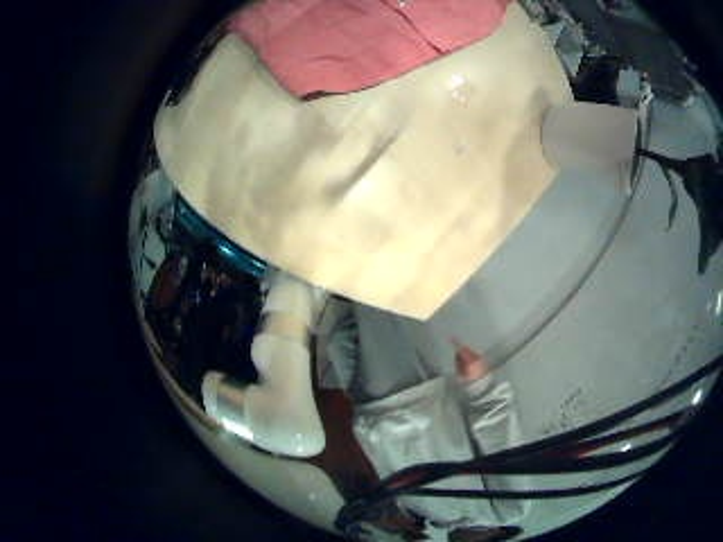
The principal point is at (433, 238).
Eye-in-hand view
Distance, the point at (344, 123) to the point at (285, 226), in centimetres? 18 cm
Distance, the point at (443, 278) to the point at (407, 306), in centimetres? 11 cm
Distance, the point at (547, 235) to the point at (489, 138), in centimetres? 70 cm
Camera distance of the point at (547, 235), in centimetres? 76 cm
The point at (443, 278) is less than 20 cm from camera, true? no
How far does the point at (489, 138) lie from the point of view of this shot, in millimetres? 272 mm
